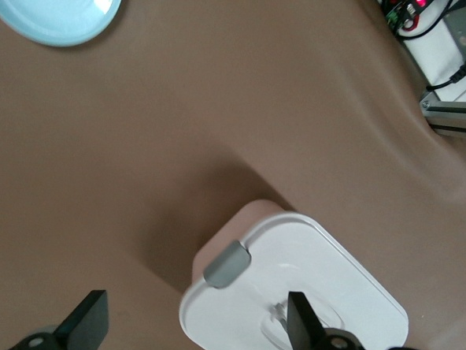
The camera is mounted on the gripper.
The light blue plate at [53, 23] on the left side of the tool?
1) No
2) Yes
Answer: 2)
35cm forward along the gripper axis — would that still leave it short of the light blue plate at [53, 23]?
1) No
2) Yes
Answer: 1)
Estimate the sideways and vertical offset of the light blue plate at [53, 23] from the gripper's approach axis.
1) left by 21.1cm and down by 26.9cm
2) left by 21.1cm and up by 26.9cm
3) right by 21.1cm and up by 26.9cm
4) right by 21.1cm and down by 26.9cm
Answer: 2)
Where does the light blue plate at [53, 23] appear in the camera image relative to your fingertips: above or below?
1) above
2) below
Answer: 1)
